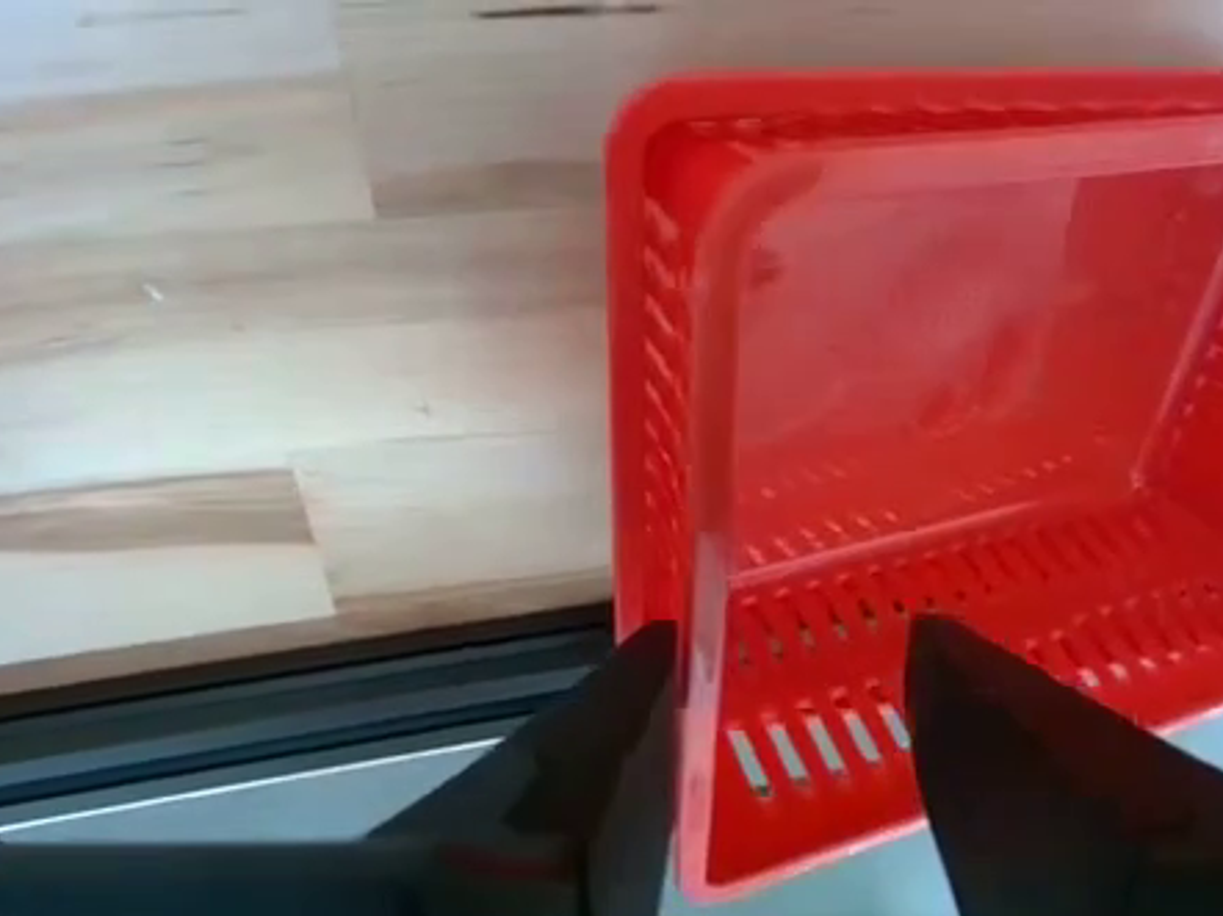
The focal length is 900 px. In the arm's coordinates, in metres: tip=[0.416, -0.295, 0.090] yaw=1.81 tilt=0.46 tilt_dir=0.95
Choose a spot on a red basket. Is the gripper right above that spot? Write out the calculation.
Red basket: at (1091, 341)
Going straight down, the gripper lands at: (609, 305)
Gap right in the image ≈ 0.104 m
Gap up in the image ≈ -0.017 m
Image right, in the arm's axes = (cos(yaw), sin(yaw)) = (cos(1.81), sin(1.81)) = (-0.237, 0.972)
Image up, in the arm's axes = (-sin(yaw), cos(yaw)) = (-0.972, -0.237)
Move = gap right * image right + gap up * image up = 0.104 * (-0.237, 0.972) + (-0.017) * (-0.972, -0.237) = (-0.008, 0.105) m
New position = tip + move = (0.416, -0.295) + (-0.008, 0.105) = (0.408, -0.190) m
Length of the move = sqrt((-0.008)^2 + 0.105^2) = 0.105 m
Lined up (within 0.02 m)? 0.105 >= 0.02, so no
